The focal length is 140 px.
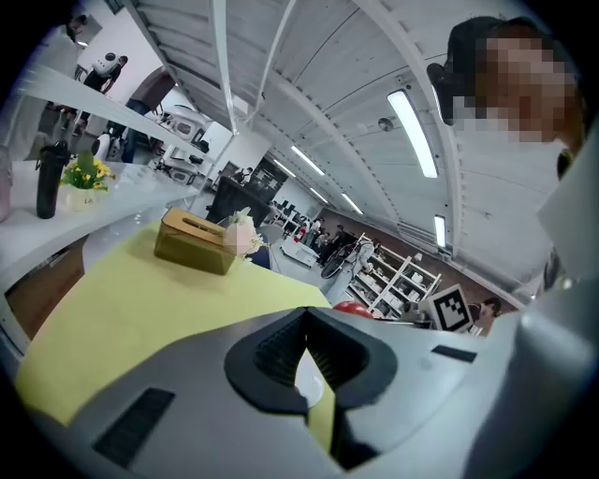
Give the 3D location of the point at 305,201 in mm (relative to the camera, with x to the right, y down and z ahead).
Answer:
(152, -1296, 4974)

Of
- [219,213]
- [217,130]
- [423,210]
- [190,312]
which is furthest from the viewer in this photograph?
[217,130]

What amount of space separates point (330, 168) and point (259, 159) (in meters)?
2.63

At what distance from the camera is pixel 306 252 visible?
3.80 m

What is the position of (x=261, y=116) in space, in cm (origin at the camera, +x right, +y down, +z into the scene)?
(-120.6, -368.7, 343.4)

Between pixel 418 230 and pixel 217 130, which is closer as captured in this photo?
pixel 418 230

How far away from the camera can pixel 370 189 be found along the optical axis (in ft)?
12.43

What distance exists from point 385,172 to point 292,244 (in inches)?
111.18

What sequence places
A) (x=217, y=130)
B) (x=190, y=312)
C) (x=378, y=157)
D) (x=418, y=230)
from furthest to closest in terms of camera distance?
(x=217, y=130)
(x=418, y=230)
(x=378, y=157)
(x=190, y=312)

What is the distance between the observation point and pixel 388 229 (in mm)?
4590

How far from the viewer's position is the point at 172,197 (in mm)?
897

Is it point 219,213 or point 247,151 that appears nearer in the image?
point 219,213

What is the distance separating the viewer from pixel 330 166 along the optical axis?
4136 millimetres

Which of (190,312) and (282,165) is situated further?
(282,165)

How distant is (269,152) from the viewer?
4605mm

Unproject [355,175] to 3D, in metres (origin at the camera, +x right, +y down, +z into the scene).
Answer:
(1.525, -1.769, 3.683)

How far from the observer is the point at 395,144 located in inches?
73.10

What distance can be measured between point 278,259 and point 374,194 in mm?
3145

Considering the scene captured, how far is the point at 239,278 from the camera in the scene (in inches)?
16.87

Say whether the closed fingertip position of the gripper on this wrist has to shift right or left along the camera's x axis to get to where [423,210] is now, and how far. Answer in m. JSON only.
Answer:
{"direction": "right", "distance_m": 2.988}

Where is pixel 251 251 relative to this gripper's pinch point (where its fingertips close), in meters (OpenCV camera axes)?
(-0.155, -0.013, 0.292)

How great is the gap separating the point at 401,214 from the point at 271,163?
4.70 m

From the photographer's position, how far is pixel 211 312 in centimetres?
25.7

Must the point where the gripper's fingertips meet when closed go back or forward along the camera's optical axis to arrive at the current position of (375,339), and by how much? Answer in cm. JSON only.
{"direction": "back", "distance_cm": 5.3}

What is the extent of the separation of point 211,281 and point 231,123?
57.24 inches

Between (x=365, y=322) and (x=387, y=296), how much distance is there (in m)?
4.70

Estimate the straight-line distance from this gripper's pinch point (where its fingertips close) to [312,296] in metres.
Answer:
0.60
